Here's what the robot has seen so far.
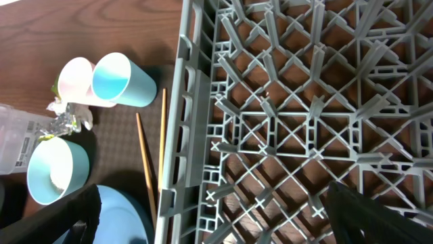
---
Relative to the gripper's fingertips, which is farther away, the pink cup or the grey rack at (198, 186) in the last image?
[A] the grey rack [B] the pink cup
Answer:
B
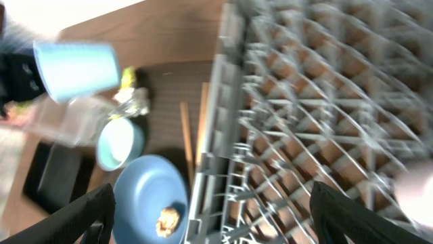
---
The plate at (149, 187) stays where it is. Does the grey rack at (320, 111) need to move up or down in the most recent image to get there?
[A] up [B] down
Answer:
B
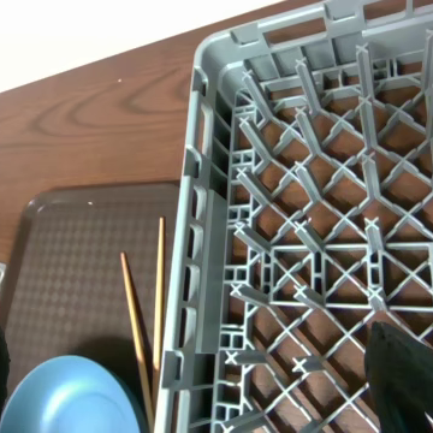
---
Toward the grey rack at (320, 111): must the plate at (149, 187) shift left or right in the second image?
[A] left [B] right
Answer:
B
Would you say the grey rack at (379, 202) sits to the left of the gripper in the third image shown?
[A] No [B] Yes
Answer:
A
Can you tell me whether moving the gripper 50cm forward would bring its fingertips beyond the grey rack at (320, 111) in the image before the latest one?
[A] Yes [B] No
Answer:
A
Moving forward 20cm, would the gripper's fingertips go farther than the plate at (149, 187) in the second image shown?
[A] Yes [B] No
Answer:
B
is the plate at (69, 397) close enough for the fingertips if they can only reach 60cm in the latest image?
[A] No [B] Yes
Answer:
B
